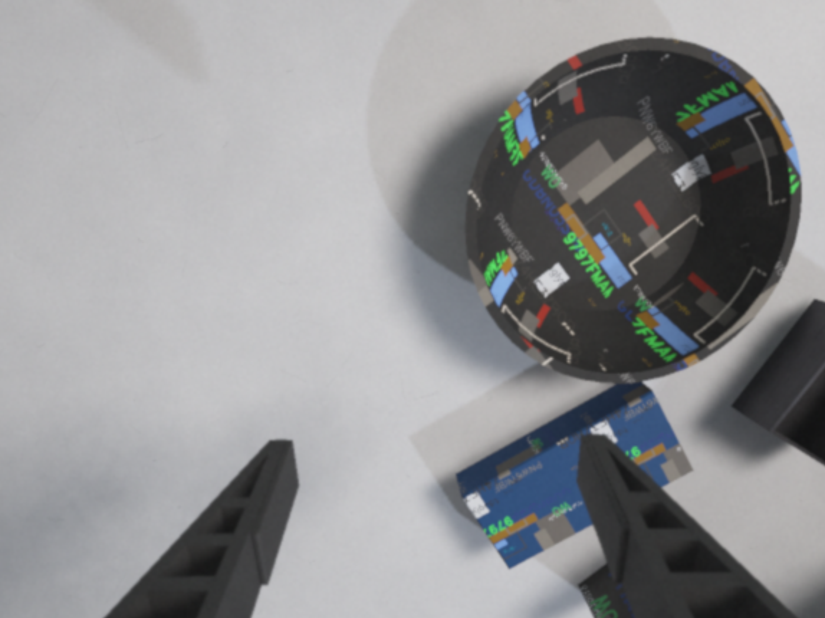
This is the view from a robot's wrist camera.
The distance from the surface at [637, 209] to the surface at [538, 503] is 14.1 centimetres.
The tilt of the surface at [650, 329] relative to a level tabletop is 50 degrees.
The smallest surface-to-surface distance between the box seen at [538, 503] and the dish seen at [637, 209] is 1.4 centimetres.
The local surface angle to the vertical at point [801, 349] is 0 degrees.
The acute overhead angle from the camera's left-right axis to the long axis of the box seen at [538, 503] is 31 degrees.
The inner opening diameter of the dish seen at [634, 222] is 12.5 centimetres.
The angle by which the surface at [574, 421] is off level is 90 degrees.
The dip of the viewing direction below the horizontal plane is 76 degrees.
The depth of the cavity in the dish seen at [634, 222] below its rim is 2.8 centimetres.
